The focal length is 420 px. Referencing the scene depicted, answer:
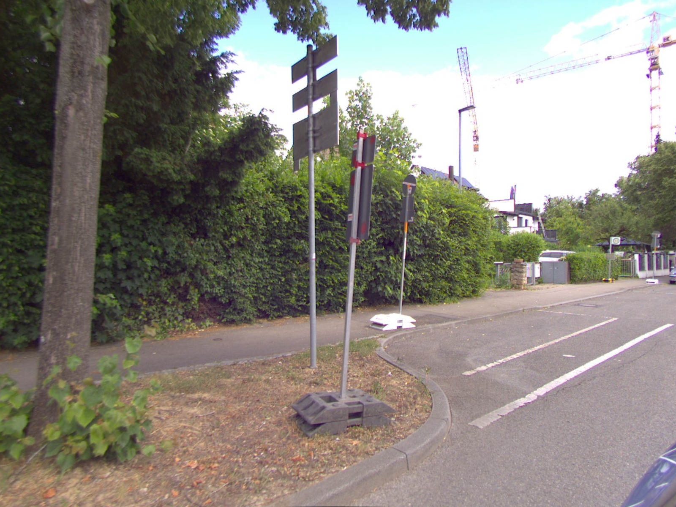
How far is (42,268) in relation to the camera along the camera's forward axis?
580cm

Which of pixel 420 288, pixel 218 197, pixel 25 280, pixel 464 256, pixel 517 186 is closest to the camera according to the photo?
pixel 25 280

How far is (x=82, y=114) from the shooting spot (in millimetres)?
2800

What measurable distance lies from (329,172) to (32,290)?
6.67m

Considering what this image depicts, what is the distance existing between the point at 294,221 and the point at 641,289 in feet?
58.4

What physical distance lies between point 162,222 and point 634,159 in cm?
7100

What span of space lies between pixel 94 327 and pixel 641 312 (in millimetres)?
12943

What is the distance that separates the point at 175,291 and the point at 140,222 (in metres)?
1.48

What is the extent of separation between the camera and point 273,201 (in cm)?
831

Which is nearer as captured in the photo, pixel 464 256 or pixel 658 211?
pixel 464 256

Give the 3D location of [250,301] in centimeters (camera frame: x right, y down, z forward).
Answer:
(-176, 94, 847)

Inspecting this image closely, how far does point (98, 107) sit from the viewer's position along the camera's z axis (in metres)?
2.88

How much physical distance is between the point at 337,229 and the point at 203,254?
3.10 m

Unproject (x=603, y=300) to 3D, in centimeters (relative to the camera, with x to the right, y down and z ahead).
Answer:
(884, 151, 1401)

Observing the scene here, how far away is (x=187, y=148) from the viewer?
703cm

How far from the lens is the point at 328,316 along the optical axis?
30.0 ft

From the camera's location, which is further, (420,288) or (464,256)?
(464,256)

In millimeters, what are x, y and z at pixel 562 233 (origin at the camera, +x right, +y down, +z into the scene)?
(27375, -2297, 51103)

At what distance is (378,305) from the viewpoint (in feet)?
35.5

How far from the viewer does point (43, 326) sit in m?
5.71

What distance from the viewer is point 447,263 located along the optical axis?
12093mm

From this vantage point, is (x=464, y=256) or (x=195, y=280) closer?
(x=195, y=280)

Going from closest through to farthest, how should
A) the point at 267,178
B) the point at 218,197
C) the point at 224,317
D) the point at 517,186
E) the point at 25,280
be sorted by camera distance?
the point at 25,280
the point at 218,197
the point at 224,317
the point at 267,178
the point at 517,186
